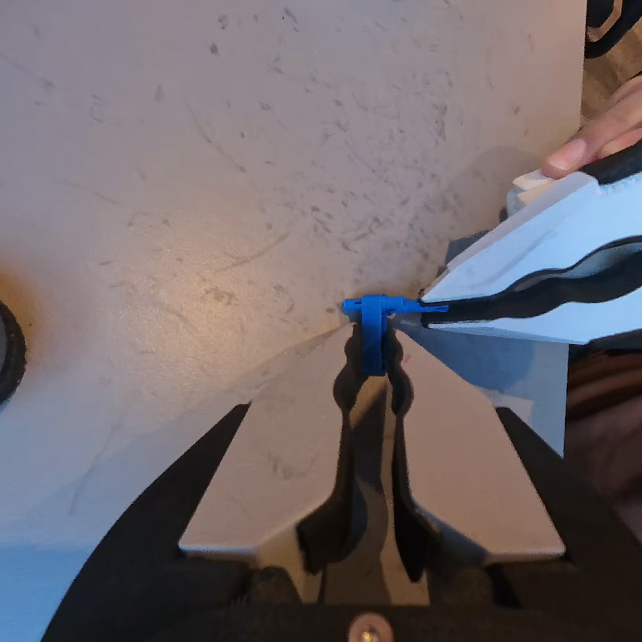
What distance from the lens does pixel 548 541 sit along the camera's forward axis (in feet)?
0.184

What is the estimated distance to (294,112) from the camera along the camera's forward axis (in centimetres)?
17.0

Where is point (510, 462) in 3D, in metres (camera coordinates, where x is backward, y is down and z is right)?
(-0.072, 0.029, 0.039)

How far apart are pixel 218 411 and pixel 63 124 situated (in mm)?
96

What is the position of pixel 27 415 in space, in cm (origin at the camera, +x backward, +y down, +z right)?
(-11.1, 2.6, -7.5)

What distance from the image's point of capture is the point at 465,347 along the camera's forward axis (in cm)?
17.5

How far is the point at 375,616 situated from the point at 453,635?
0.010m

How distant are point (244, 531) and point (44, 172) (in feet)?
0.391

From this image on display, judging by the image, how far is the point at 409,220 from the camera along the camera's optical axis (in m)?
0.180

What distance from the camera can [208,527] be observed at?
0.067 metres

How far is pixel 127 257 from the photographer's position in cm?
13.1

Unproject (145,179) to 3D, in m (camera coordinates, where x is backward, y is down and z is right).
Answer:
(-0.140, -0.043, -0.054)

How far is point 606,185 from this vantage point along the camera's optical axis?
109mm

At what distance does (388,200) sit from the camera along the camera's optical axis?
178mm

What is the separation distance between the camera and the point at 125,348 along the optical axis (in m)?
0.124

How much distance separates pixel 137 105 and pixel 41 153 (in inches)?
1.32
